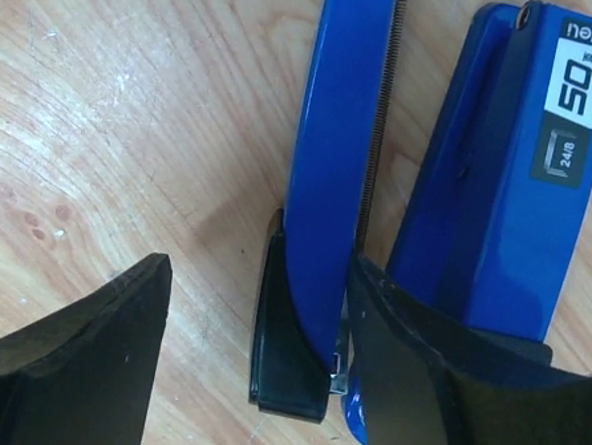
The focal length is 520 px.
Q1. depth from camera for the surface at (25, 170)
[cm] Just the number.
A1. 16.3

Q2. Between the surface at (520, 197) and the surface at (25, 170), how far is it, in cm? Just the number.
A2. 14.7

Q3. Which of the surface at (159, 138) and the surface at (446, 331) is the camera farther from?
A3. surface at (159, 138)

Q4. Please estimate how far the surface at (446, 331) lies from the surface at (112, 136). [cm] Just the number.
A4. 11.8

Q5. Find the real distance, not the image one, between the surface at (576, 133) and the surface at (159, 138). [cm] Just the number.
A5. 11.7

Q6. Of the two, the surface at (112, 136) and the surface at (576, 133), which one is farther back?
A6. surface at (112, 136)

